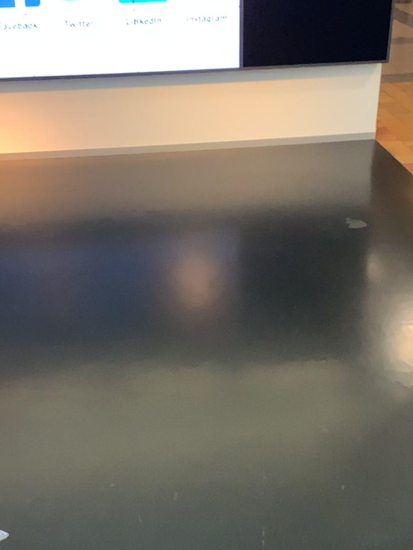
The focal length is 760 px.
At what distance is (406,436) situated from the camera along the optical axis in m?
3.94

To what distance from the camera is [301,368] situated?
4496mm

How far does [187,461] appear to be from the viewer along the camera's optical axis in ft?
12.4

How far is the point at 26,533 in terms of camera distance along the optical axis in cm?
337

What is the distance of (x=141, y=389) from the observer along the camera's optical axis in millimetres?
4327

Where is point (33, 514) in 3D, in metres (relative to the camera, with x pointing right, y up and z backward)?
(-0.79, -1.10, -3.47)

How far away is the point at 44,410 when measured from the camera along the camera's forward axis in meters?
4.16

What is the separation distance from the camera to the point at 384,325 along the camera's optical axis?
4900 mm

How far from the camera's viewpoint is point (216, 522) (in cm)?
343

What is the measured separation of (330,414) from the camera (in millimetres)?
4109
